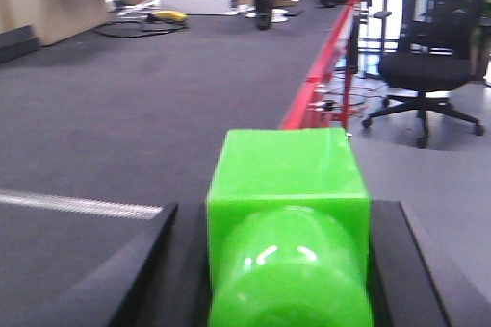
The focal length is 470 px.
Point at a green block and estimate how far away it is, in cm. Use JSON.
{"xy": [286, 166], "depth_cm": 10.3}
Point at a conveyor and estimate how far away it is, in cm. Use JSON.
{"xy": [126, 99], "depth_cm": 107.8}
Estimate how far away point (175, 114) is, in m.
1.002
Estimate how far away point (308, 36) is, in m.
1.650
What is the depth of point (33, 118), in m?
0.989
